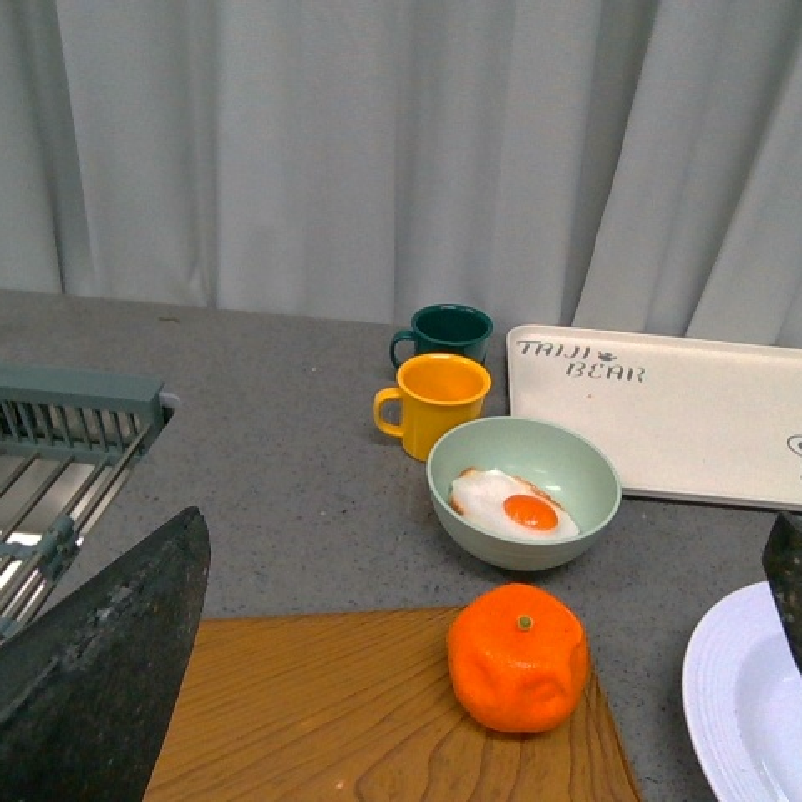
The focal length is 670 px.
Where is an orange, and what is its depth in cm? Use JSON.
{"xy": [515, 644], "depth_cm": 33.2}
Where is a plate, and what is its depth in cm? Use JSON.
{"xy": [761, 756], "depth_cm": 34.9}
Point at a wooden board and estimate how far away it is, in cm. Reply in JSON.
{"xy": [299, 705], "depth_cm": 36.0}
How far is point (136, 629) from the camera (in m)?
0.078
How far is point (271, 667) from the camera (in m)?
0.379
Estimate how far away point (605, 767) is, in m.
0.344
